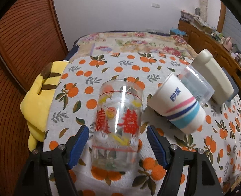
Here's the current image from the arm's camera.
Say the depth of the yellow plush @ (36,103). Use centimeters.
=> 26.1cm
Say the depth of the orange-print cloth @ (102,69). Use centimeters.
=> 23.6cm
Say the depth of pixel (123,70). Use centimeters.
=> 23.4cm
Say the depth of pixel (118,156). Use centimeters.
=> 8.9cm
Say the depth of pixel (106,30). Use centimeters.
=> 163.7cm
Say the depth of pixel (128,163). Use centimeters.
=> 9.1cm
